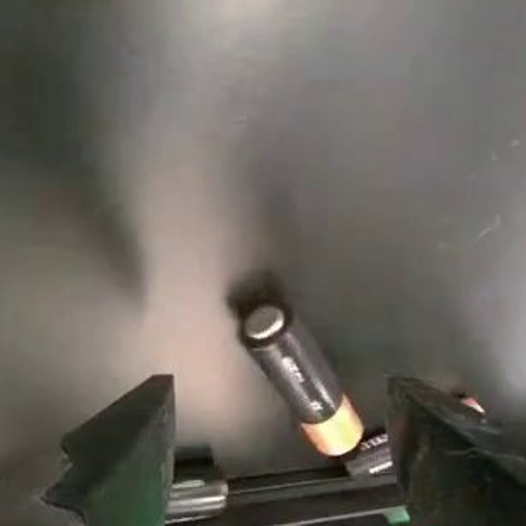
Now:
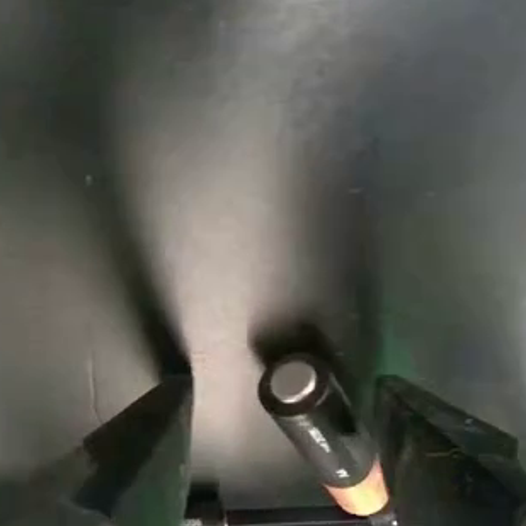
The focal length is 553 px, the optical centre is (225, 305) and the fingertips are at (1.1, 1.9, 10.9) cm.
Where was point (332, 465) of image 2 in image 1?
[305, 396]
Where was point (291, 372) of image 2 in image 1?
[261, 314]
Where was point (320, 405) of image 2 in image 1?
[289, 338]
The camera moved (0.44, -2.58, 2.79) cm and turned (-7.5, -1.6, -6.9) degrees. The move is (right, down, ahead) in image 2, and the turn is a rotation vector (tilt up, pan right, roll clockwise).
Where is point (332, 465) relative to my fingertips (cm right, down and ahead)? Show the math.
Same point in image 1: (305, 396)
Lens distortion: small
With the camera's turn undone = (305, 396) rotated by (7.5, 1.6, 6.9) degrees = (312, 333)
Disparity in y = 333 - 465 = -132 px
Pixels from centre = 333 - 305 = 28 px
Depth = (focal length × move down - pixels from centre × move ahead) / disparity = (553 × (-2.58) - 28 × 2.79) / (-132) = (-1426.74 - 78.12) / (-132) = -1504.86 / (-132) = 11.4 cm
Right of the camera = (x - centre x) × depth / focal length = (332 - 225) × 11.4 / 553 = 2.2 cm
Down from the camera = (y - centre y) × depth / focal length = (465 - 305) × 11.4 / 553 = 3.3 cm
From the fingertips = (right, down, depth) - fingertips = (2.2, 3.3, 11.4) - (1.1, 1.9, 10.9) = (1.1, 1.4, 0.5) cm
Between the fingers? maybe
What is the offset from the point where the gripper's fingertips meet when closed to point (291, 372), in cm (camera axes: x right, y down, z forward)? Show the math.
Same point in image 1: (261, 314)
Lens distortion: small
With the camera's turn undone = (261, 314) rotated by (7.5, 1.6, 6.9) degrees = (280, 247)
Disparity in y = 247 - 372 = -125 px
Pixels from centre = 247 - 305 = -58 px
Depth = (focal length × move down - pixels from centre × move ahead) / disparity = (553 × (-2.58) - (-58) × 2.79) / (-125) = (-1426.74 - (-161.82)) / (-125) = -1264.92 / (-125) = 10.1 cm
Right of the camera = (x - centre x) × depth / focal length = (291 - 225) × 10.1 / 553 = 1.2 cm
Down from the camera = (y - centre y) × depth / focal length = (372 - 305) × 10.1 / 553 = 1.2 cm
From the fingertips = (right, down, depth) - fingertips = (1.2, 1.2, 10.1) - (1.1, 1.9, 10.9) = (0.1, -0.7, -0.8) cm
Between the fingers? yes
